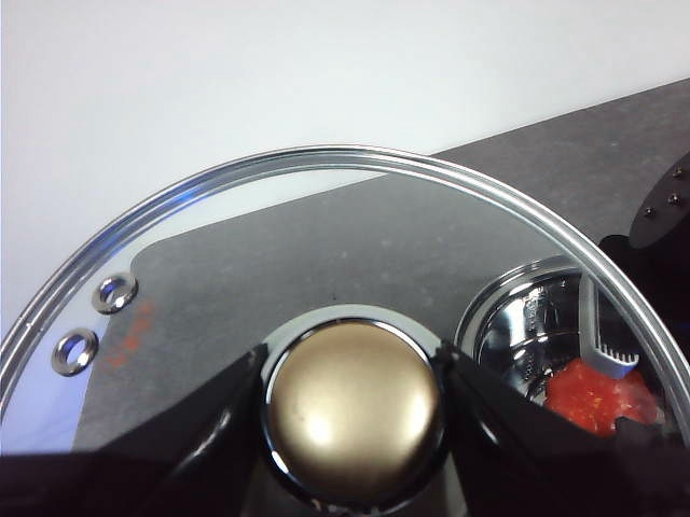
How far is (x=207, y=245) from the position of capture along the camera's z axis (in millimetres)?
826

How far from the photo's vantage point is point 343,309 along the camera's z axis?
11.8 cm

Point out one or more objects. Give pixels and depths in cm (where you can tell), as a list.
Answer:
- glass lid [325,215]
- pot [518,322]: 43.2 cm
- pumpkin [599,396]: 36.3 cm

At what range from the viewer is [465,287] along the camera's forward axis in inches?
24.38

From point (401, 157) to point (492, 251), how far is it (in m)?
0.492

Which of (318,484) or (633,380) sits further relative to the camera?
(633,380)

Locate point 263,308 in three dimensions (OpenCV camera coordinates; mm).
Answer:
(-124, 69, 679)

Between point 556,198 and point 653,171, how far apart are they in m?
0.138

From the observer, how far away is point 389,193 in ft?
2.661

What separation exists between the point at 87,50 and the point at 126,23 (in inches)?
2.55

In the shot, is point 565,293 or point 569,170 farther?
point 569,170

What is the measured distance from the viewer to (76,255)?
18.0cm

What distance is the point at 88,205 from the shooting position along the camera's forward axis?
0.782m

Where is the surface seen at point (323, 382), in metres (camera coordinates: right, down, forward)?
(-0.006, 0.027, 0.105)

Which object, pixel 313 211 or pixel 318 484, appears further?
pixel 313 211

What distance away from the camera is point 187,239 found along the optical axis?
0.853 meters

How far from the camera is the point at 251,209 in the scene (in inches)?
33.62

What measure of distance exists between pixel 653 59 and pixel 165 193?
900mm
